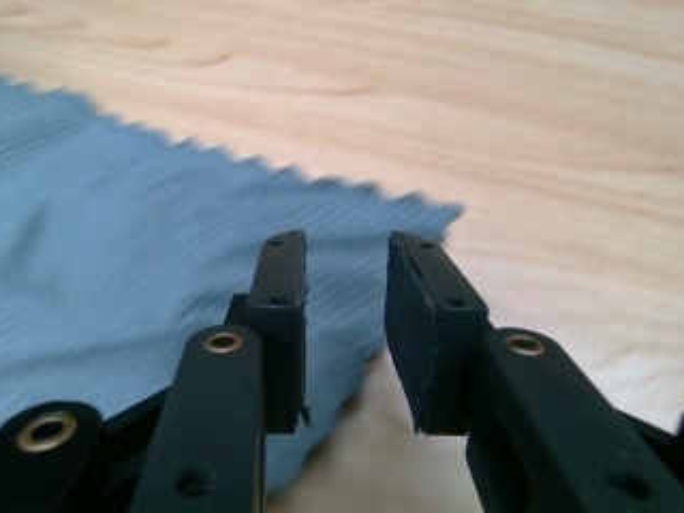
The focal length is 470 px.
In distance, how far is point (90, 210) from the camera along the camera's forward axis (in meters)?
0.156

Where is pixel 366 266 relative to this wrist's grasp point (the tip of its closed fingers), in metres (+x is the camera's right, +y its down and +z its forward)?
(0.006, -0.004, 0.019)

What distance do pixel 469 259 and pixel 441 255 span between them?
0.054 metres

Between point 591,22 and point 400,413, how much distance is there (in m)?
0.182

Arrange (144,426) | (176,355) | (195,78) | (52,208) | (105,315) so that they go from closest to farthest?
1. (144,426)
2. (176,355)
3. (105,315)
4. (52,208)
5. (195,78)

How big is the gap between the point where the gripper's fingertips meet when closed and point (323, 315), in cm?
1.2

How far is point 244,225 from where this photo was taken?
0.151 meters

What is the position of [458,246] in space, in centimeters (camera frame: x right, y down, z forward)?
(3.5, -0.3, 14.6)

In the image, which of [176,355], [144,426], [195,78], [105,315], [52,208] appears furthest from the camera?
[195,78]

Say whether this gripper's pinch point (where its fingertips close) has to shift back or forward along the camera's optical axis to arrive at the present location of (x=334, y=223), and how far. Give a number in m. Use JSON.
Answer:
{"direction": "forward", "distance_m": 0.033}

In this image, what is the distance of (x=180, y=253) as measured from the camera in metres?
0.146

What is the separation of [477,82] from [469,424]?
0.478 feet

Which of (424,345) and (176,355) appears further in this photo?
(176,355)

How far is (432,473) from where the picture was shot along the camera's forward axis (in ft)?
0.372

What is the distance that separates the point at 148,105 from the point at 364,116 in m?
0.087

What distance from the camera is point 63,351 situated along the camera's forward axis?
115mm

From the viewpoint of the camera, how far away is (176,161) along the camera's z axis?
0.547ft

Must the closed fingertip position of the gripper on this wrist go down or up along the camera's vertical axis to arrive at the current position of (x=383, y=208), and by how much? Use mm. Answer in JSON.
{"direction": "up", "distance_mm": 22}

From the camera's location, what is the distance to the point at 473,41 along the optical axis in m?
0.196

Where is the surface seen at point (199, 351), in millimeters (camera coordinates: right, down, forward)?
(-21, 14, 68)

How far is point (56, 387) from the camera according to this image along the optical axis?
0.352ft

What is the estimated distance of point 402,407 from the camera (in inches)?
4.77

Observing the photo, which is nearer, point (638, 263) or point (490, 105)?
point (638, 263)

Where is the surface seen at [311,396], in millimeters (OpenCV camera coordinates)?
(-7, 32, 105)

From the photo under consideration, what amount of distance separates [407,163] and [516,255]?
4.8cm

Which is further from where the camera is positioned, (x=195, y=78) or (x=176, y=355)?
(x=195, y=78)

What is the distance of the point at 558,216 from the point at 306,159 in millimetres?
85
